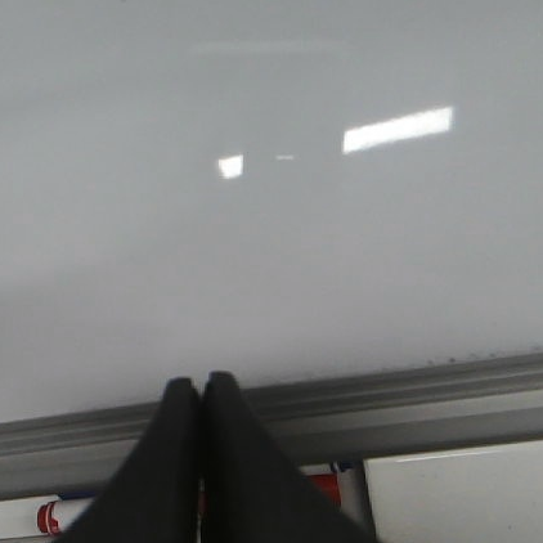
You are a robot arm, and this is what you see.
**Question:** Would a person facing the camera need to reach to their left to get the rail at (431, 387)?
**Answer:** yes

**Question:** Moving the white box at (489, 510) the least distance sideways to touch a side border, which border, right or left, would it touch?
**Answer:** right

